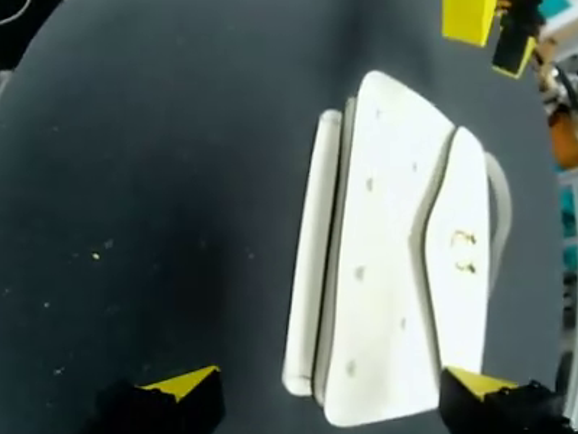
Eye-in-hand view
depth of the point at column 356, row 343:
13.3 centimeters
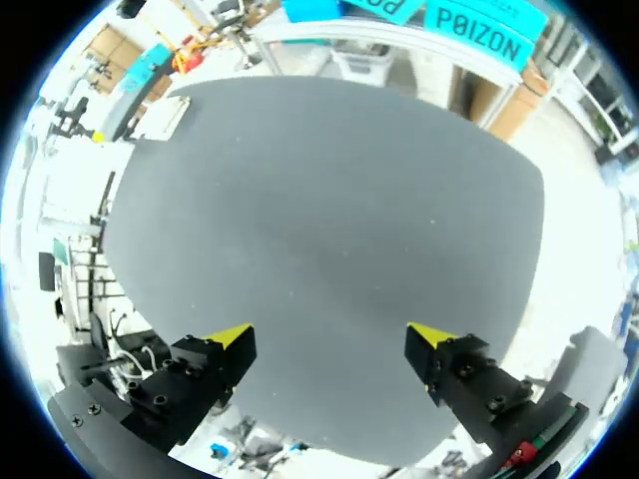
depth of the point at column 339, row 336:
28.8 centimeters
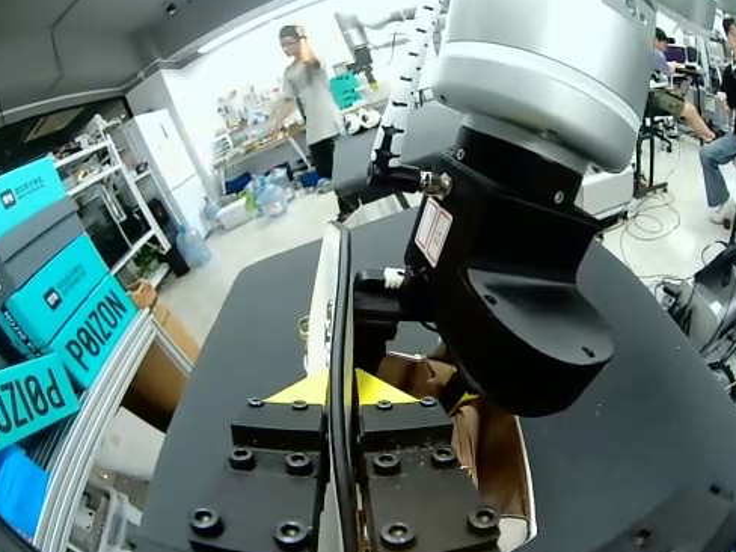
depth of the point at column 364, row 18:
87.7 centimeters
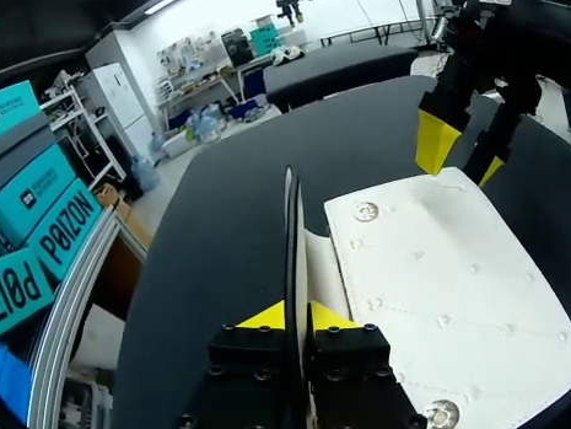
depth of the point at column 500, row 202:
21.5 centimeters
